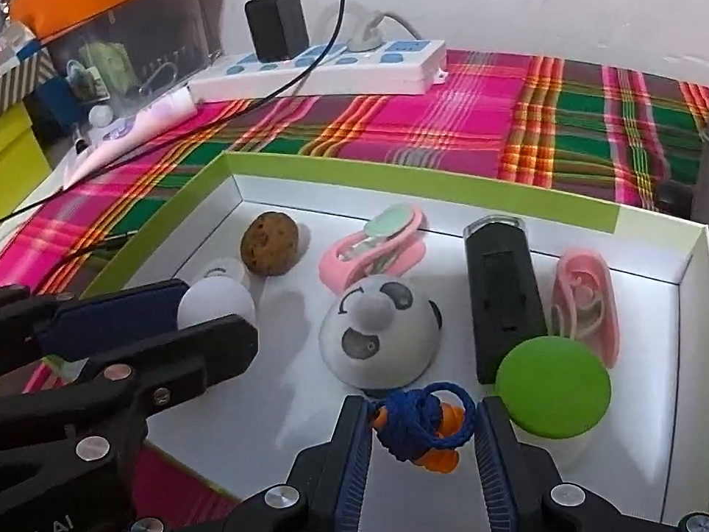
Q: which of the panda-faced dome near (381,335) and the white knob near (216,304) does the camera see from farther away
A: The panda-faced dome.
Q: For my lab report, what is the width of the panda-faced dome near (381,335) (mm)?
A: 39 mm.
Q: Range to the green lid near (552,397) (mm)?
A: 119 mm.
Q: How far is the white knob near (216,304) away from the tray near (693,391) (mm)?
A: 153 mm.
